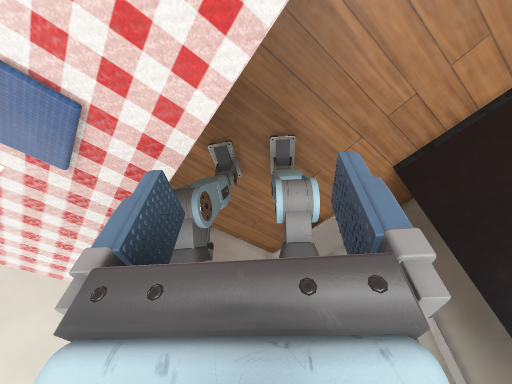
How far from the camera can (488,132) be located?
897 mm

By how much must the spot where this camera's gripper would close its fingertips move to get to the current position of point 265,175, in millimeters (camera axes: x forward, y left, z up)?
(1118, -56, 90)

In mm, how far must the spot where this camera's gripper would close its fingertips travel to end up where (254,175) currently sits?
1123

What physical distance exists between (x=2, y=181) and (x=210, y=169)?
3.117 ft

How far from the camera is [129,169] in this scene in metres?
0.270

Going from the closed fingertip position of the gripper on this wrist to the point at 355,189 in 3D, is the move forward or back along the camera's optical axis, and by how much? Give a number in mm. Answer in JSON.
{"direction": "back", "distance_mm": 39}

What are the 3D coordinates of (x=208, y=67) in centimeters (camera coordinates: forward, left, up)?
(19.1, 4.1, 10.7)

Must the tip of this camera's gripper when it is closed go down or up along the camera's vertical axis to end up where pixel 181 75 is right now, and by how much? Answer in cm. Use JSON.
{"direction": "up", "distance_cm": 10.0}

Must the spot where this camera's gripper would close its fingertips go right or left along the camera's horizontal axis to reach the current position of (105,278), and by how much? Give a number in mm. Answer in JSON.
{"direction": "left", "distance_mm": 44}

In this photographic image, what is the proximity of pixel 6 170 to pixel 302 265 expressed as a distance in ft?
1.277

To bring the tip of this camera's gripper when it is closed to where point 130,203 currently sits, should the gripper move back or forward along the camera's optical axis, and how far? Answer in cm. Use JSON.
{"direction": "back", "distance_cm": 2.7}

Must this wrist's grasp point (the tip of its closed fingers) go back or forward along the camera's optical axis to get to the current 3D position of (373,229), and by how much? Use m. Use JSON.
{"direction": "back", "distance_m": 0.054}

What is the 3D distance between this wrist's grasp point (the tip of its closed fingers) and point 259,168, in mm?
1092

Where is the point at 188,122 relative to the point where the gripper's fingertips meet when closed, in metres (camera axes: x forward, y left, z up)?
(0.095, 0.066, 0.068)

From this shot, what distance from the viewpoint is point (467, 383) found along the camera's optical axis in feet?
2.772

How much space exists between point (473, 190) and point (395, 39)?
0.638 meters

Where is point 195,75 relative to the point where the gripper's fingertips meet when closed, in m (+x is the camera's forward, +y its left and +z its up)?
(0.064, 0.051, 0.100)

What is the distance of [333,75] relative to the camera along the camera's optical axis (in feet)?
2.911

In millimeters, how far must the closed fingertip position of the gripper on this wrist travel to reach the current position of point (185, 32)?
140

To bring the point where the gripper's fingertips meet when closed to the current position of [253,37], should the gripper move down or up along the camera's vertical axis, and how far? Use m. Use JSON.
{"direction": "up", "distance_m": 0.119}
